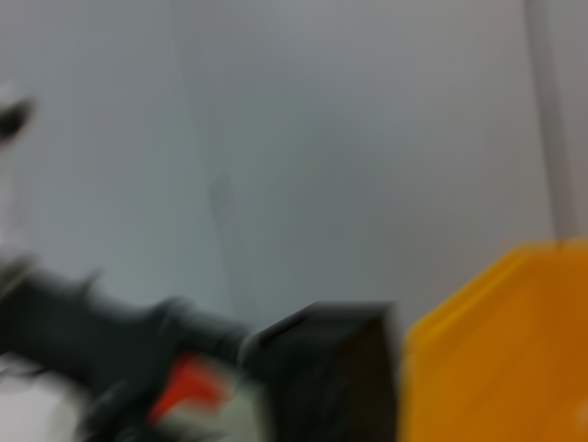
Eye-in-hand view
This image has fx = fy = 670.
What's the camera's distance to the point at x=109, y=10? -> 33.1 inches.
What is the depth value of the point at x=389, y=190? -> 26.6 inches.
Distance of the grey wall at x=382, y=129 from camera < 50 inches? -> Yes.
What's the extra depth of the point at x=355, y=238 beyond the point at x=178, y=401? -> 5.8 inches.
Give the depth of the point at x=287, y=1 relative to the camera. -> 27.4 inches.
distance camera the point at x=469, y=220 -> 25.0 inches.
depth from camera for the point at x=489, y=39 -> 23.1 inches.
